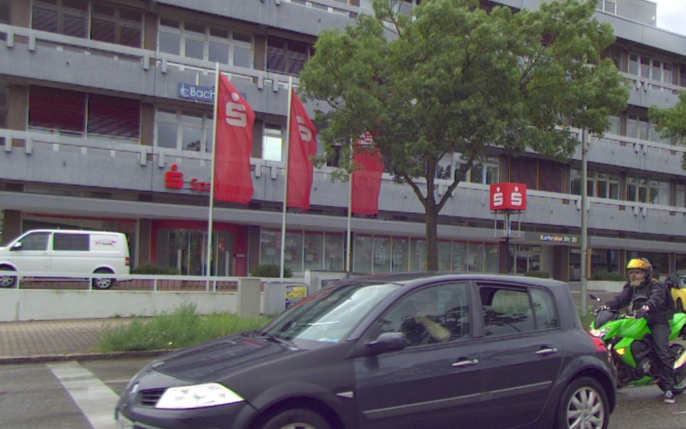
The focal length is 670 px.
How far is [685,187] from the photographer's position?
46.2m

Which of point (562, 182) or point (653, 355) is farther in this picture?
point (562, 182)

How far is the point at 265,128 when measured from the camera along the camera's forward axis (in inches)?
1273

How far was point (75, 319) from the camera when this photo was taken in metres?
17.0

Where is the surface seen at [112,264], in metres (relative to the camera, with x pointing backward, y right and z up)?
(-23.29, -7.91, -1.68)

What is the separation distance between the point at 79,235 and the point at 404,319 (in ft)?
65.5

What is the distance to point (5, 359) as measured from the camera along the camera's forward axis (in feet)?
37.8

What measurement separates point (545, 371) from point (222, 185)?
17.1m

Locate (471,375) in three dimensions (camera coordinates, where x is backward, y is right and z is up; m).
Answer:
(-4.77, 0.94, -1.13)

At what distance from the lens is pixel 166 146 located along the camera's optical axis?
28868 mm

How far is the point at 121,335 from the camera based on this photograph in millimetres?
12999

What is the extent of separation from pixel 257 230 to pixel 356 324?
90.8 ft

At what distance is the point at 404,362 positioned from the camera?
14.7 ft

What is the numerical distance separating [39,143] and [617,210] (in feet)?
106

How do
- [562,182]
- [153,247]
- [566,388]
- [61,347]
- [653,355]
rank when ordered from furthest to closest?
[562,182] > [153,247] > [61,347] > [653,355] > [566,388]

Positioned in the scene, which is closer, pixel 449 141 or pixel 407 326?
pixel 407 326

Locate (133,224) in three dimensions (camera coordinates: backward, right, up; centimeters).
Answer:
(-3403, -1049, -52)

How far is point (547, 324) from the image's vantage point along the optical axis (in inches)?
206

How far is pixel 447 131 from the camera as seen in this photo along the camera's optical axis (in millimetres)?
16198

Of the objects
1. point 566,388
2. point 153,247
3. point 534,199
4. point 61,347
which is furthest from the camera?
point 534,199

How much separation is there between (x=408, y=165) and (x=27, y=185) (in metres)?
17.6

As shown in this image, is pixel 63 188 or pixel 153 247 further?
pixel 153 247

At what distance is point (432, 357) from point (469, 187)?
33.9 meters
